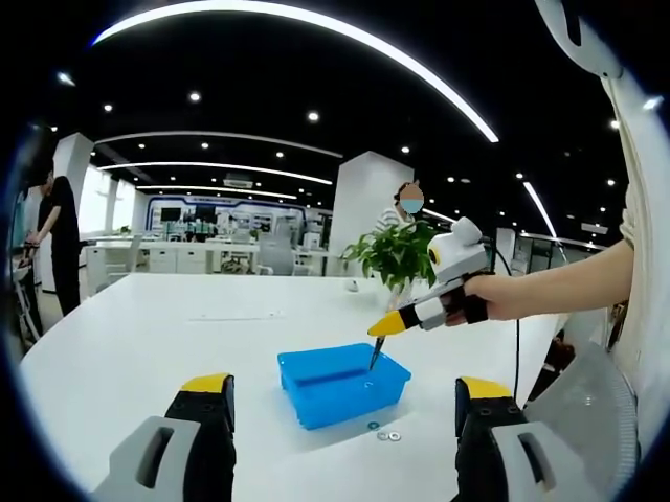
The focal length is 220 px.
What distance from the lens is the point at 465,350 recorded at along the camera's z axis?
0.48 meters

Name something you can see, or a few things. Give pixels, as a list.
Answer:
- thin metal tweezers [375, 355]

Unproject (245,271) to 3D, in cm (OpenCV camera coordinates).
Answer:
(-223.3, -2.4, 443.9)

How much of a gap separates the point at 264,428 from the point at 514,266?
252.87 inches

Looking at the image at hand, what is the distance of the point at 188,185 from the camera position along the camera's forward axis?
4127mm

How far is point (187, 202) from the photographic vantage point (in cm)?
418.8

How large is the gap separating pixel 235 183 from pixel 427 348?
17.488ft

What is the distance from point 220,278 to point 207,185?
16.103ft

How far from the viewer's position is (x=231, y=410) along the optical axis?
0.08m

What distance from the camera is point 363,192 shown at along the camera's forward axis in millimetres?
3165

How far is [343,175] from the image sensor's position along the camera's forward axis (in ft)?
12.18

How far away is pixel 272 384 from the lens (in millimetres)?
301

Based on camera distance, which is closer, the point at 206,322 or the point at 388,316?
the point at 388,316

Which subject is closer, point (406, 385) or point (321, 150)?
point (406, 385)

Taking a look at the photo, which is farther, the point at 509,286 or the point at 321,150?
the point at 321,150

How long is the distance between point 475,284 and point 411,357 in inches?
10.77

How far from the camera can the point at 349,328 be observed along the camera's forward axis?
0.58 meters

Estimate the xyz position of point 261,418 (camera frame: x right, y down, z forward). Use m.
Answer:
(-0.112, 0.188, 0.222)
